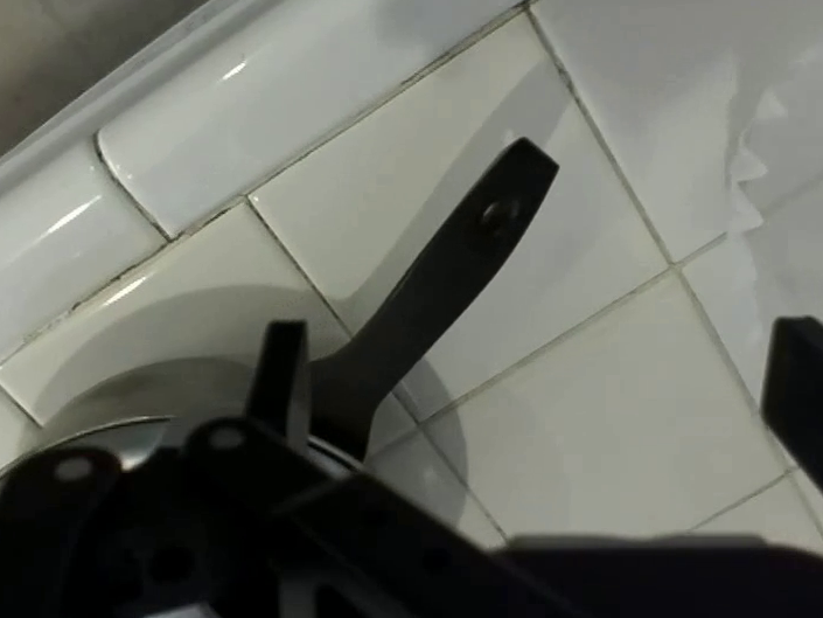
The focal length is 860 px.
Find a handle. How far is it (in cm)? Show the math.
Location: (457, 264)
Opposite edges: (318, 436), (532, 142)
Span in pixels = sqrt((532 - 318)**2 + (436 - 142)**2) = 364 px
Real span ~ 10.5 cm
Depth = focal length * real span / span in pixels = 860 * 10.5 / 364 = 24.8 cm
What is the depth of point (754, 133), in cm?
29.5
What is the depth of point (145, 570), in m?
0.112
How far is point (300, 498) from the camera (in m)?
0.096
